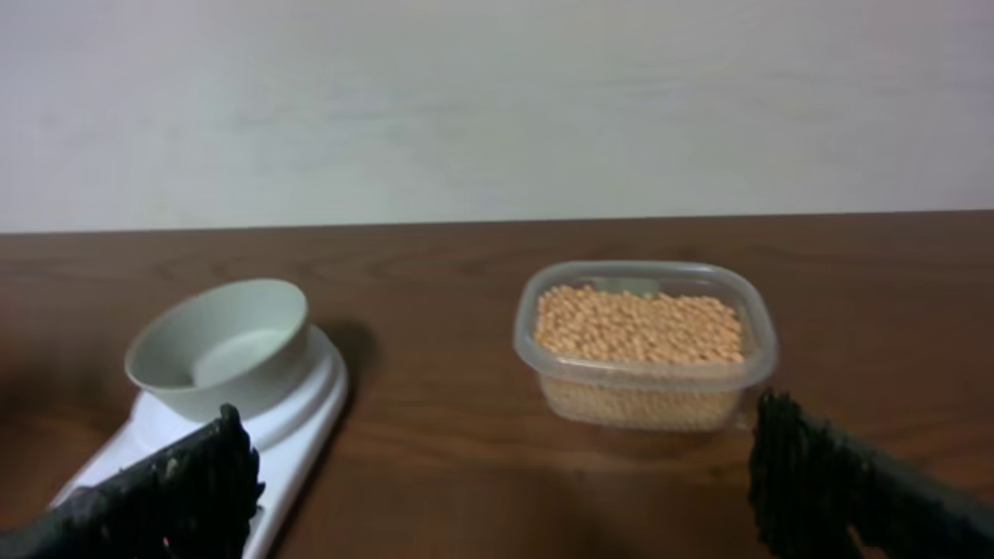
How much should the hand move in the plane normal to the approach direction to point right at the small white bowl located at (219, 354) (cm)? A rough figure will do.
Left 22 cm and down 15 cm
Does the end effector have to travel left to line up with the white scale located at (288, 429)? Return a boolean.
True
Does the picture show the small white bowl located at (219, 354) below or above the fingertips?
Above
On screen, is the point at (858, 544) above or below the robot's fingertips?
Below
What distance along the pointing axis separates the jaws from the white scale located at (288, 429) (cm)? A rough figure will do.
19 cm
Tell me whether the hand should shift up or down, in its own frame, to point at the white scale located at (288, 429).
Down
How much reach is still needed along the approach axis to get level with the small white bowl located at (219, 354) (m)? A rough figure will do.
0.26 m
